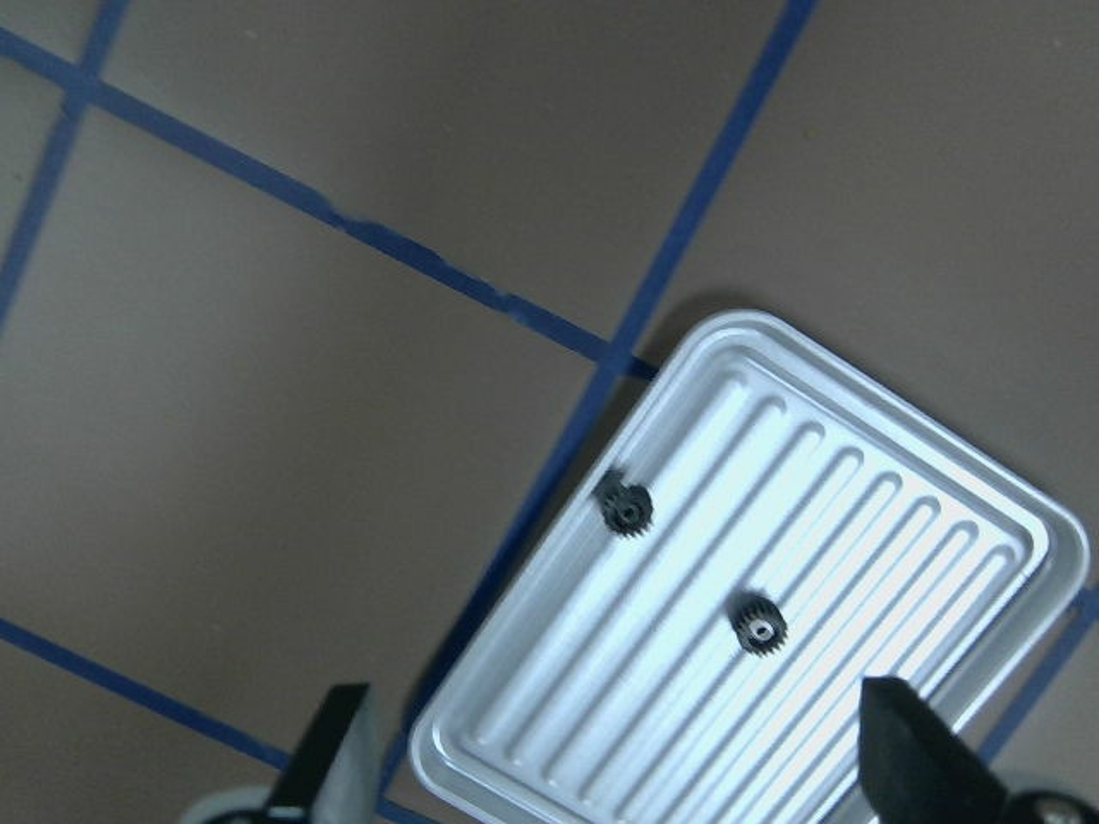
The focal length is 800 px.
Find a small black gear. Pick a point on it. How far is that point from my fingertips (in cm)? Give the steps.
Where the fingertips would meet: pixel (611, 699), depth ≈ 16.0 cm
Small black gear: pixel (624, 505), depth ≈ 33.0 cm
Ahead = object depth − fingertip depth = 33.0 − 16.0 = 17.0 cm
Right of the fingertips ≈ 1.8 cm
Down from the fingertips ≈ -1.9 cm
Straight-line distance = √(ahead² + right² + down²) = √(17.0² + 1.8² + (-1.9)²) = 17.2 cm
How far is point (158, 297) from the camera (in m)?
0.334
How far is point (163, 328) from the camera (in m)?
0.336
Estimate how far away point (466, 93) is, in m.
0.313
